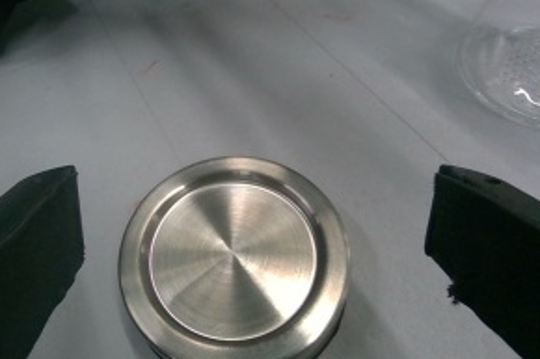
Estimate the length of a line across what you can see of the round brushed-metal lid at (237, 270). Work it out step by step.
Actual span ≈ 6.9 cm
Opposite edges: (120, 270), (347, 270)
Span in pixels = 347 - 120 = 227 px
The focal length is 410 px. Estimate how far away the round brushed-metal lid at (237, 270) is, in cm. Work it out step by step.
Depth = focal length · actual span / span in pixels = 410 · 6.9 / 227 = 12.5 cm
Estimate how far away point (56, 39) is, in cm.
23.1
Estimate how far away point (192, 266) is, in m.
0.124
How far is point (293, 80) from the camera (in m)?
0.193
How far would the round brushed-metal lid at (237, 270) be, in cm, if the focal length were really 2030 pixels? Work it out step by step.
Depth = focal length · actual span / span in pixels = 2030 · 6.9 / 227 = 61.7 cm
